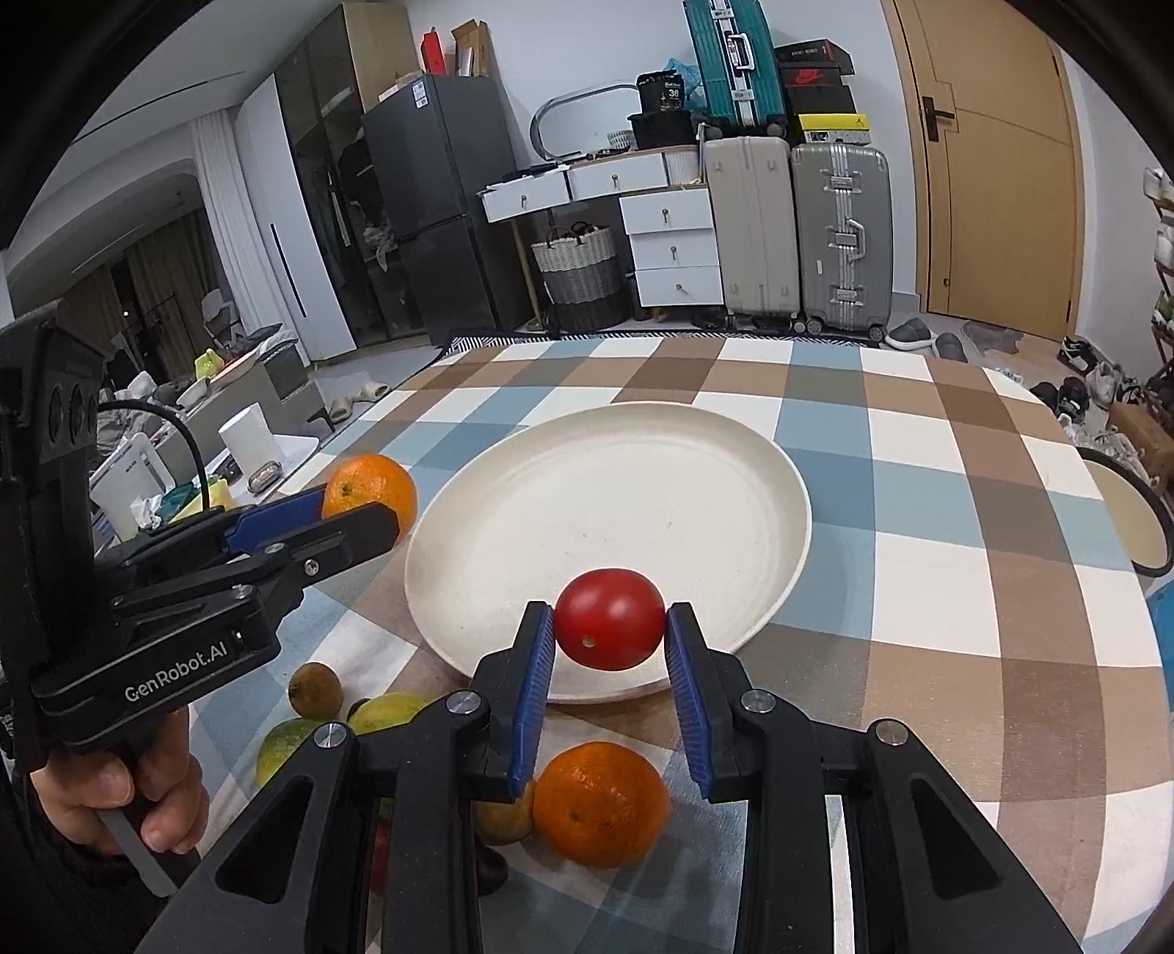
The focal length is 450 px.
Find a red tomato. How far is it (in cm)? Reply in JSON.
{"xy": [608, 618], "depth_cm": 11.8}
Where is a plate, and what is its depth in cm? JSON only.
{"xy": [608, 478], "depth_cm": 28.6}
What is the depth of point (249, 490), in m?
0.620
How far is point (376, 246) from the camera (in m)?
2.220
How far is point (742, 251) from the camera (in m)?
1.554
